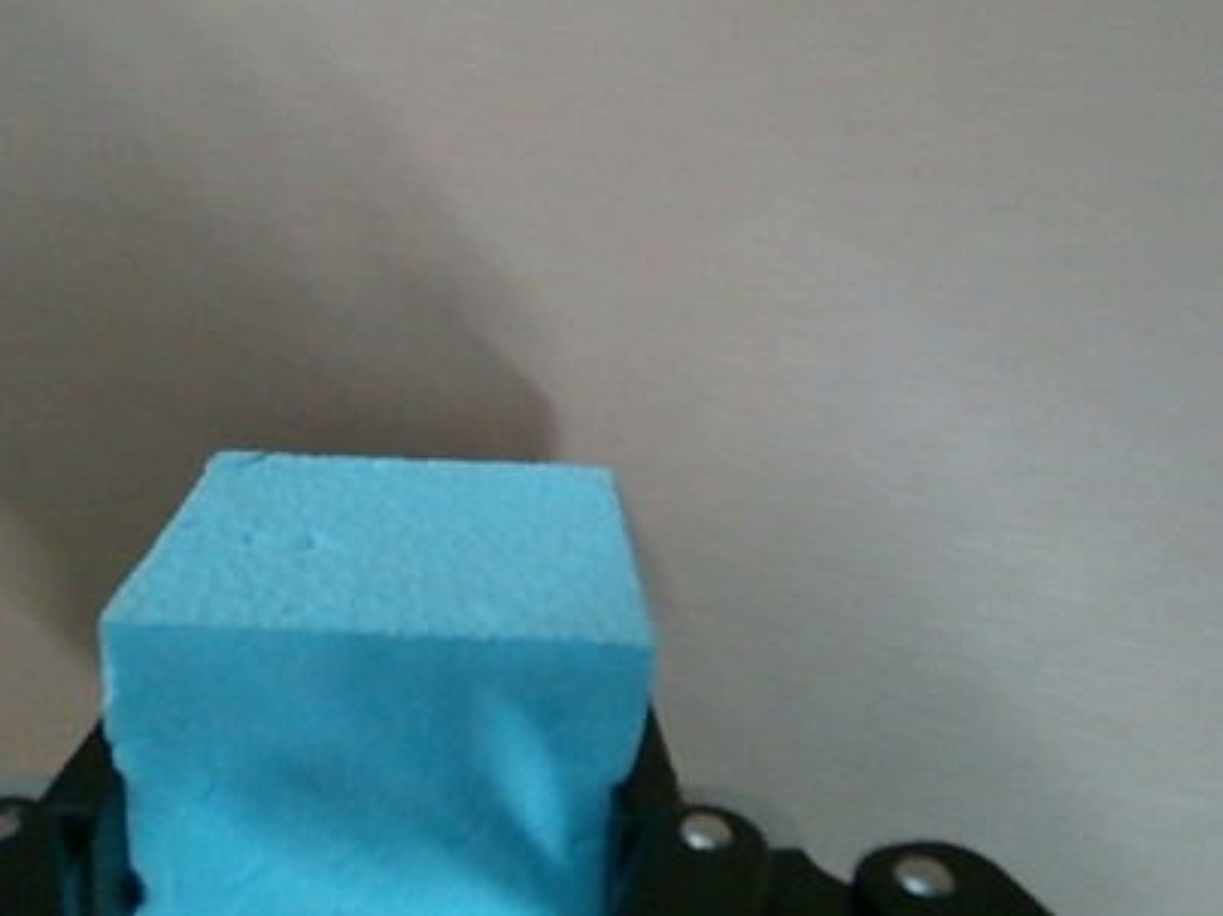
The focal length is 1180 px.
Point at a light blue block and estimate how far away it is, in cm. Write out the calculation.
Pixel: (380, 662)
Endpoints: (113, 744), (635, 744)
Apparent span = 635 − 113 = 522 px
Actual span ≈ 5.5 cm
Depth = focal length × actual span / apparent span = 1180 × 5.5 / 522 = 12.4 cm
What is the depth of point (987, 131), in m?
0.18
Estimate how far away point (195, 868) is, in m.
0.13
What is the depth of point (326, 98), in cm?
18.2
